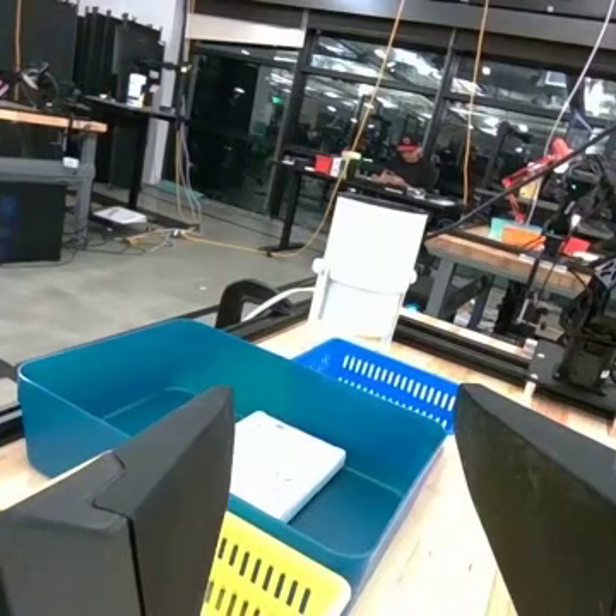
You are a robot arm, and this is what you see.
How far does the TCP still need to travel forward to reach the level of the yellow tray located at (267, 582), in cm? approx. 11.3cm
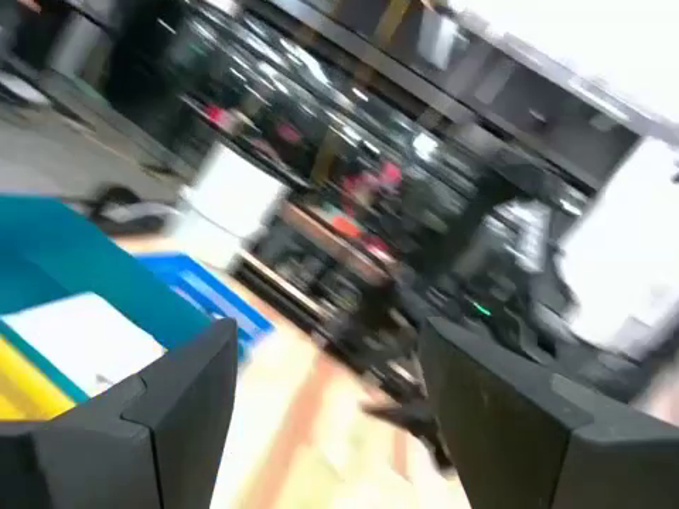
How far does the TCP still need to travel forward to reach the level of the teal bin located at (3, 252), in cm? approx. 30.4cm
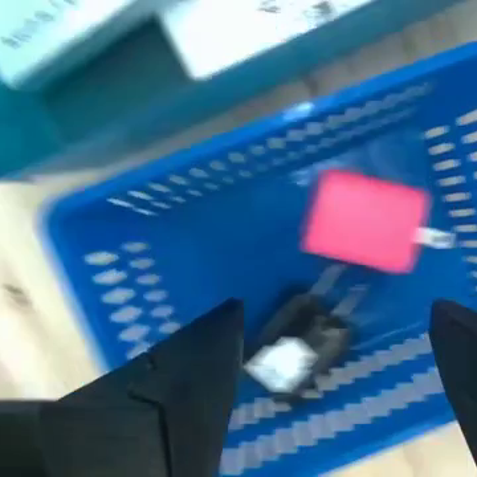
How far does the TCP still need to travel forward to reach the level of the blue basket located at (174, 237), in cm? approx. 7.9cm
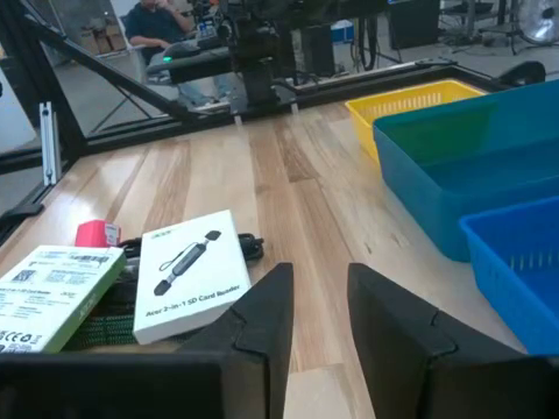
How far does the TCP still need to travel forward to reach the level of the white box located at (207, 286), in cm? approx. 14.3cm
